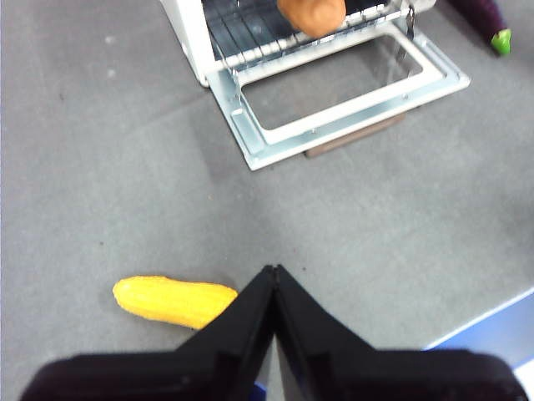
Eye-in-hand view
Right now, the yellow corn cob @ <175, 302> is 0.268 meters from the gripper tips.
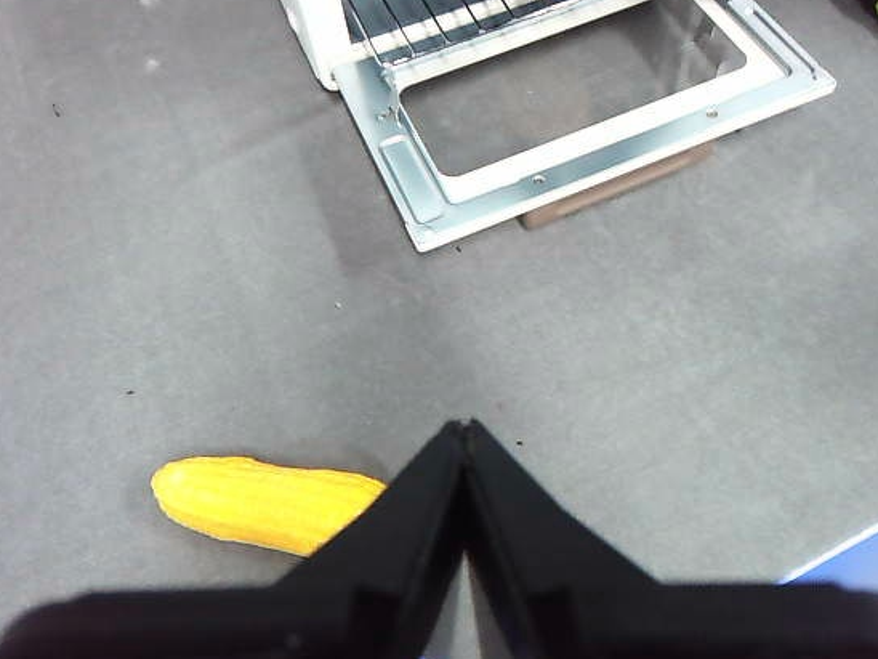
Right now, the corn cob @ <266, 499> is 0.272 meters from the gripper tips.
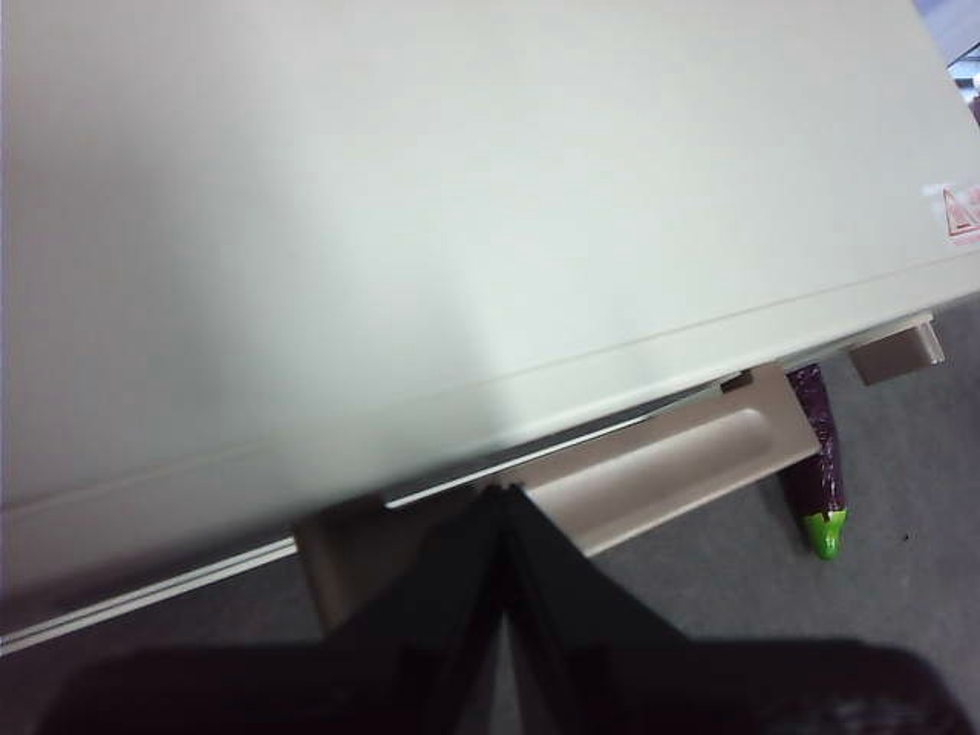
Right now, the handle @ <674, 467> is 0.055 meters from the gripper tips.
